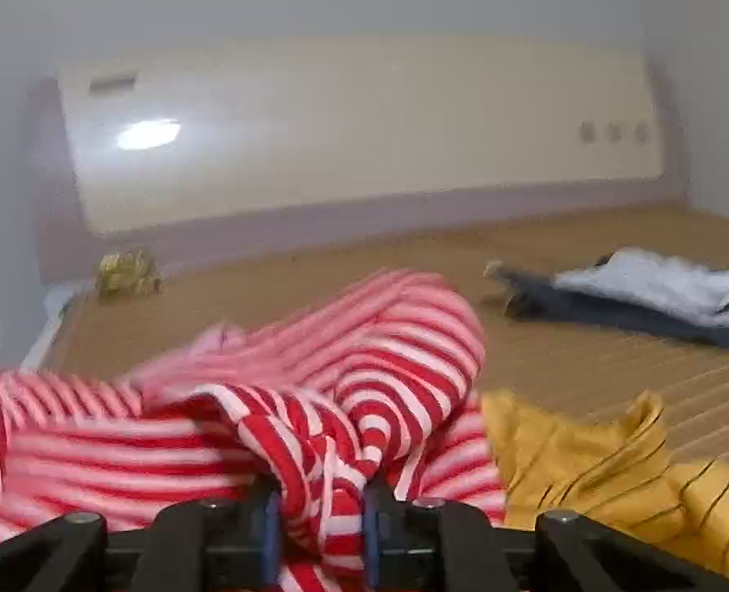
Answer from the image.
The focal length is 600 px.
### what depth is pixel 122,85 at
1.3 m, roughly.

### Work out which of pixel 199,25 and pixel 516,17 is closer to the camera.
The closer one is pixel 199,25.

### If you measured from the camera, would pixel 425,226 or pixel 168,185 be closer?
pixel 168,185

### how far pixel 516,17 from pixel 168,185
Best guess: 1.1 m.

